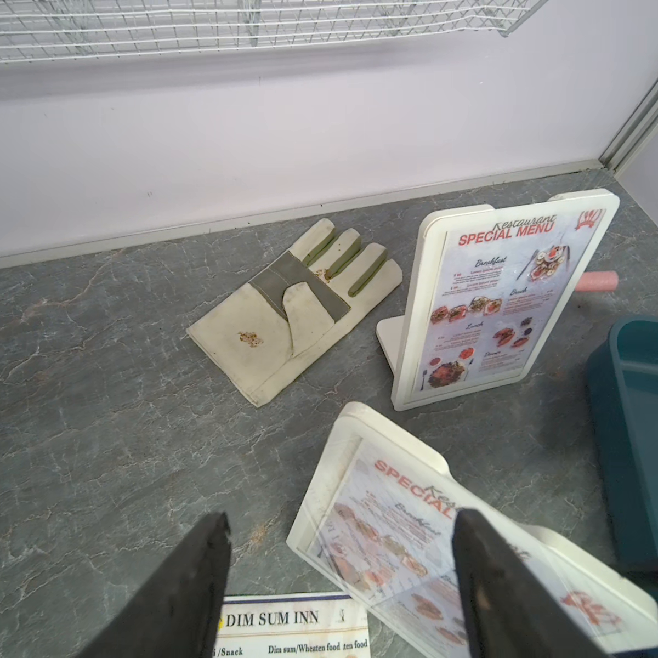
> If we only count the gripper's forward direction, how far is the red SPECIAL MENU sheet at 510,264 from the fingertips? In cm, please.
roughly 23.5 centimeters
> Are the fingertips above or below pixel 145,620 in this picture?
above
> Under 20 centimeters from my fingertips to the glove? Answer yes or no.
no
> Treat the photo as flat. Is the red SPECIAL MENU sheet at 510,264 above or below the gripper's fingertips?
above
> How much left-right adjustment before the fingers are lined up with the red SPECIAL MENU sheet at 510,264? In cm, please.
14.8 centimeters right
